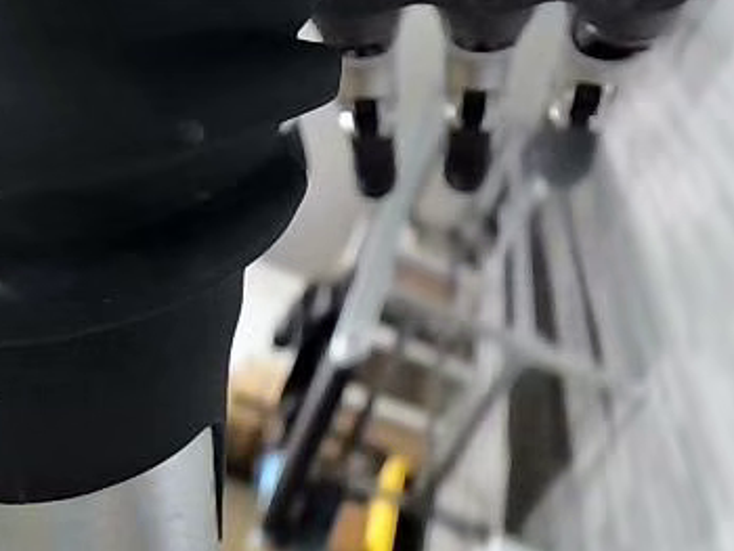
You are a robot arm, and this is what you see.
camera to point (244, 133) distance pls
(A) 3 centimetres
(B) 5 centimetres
B
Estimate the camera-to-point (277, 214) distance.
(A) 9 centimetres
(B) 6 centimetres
B
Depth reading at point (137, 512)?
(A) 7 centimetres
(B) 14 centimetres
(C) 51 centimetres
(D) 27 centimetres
A
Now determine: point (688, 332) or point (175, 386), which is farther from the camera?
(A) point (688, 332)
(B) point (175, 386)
A
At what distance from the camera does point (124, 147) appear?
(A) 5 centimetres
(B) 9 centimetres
A
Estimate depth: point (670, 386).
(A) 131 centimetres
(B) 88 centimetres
A
